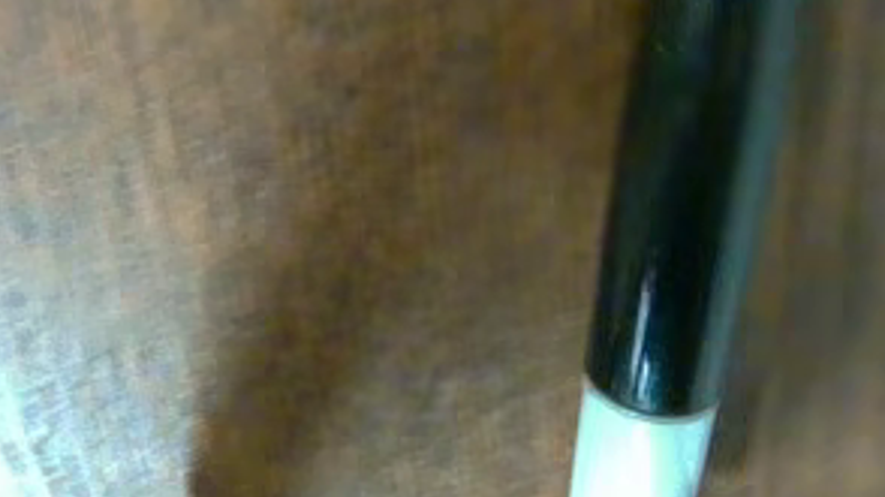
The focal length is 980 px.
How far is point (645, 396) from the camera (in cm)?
8.7
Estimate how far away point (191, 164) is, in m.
0.09
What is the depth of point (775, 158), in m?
0.10
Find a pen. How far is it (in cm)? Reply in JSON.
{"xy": [714, 55], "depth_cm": 8.0}
